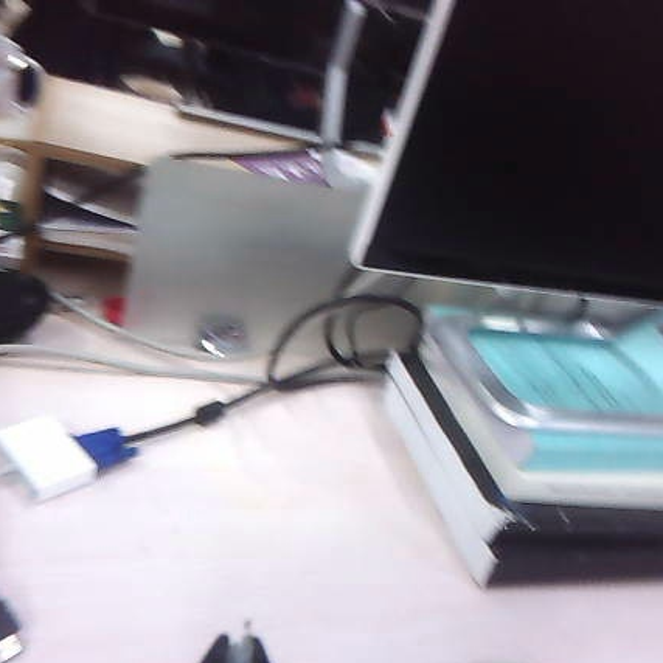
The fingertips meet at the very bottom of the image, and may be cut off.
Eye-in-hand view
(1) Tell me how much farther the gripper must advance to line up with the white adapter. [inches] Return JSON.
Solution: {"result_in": 11.8}
